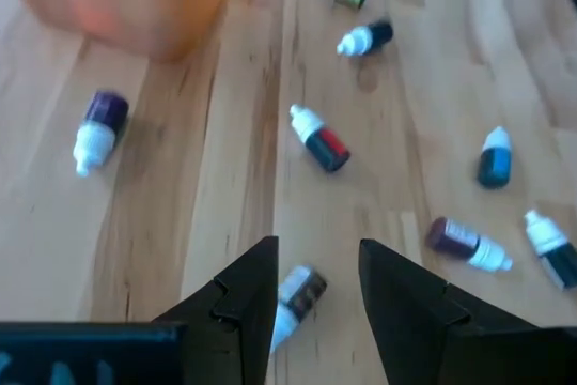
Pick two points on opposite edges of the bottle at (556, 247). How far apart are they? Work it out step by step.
Actual size ~ 1.9 cm
Endpoints: (540, 260), (567, 240)
Size in the image = sqrt((567 - 540)**2 + (260 - 240)**2) = 34 px
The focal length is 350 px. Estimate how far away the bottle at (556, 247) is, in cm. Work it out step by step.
Distance from the camera = focal length * actual size / size in the image = 350 * 1.9 / 34 = 19.6 cm
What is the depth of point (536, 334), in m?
0.04
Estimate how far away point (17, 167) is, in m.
0.18
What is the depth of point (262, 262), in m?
0.09
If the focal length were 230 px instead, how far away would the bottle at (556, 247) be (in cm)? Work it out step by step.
Distance from the camera = focal length * actual size / size in the image = 230 * 1.9 / 34 = 12.9 cm
